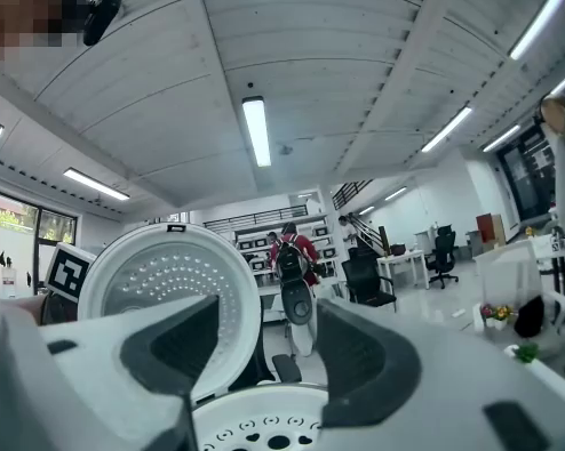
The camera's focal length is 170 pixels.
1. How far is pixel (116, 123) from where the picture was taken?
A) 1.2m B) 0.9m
A
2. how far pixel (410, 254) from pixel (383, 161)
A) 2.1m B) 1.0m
A
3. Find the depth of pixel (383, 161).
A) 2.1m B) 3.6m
B
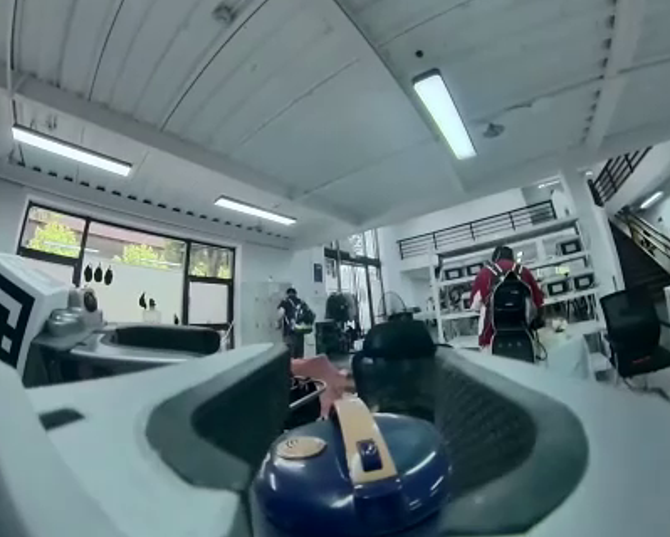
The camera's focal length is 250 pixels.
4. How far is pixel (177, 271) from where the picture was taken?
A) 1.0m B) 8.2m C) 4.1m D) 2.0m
C
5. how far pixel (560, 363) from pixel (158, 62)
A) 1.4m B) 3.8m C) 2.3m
B
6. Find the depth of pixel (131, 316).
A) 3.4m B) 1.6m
A
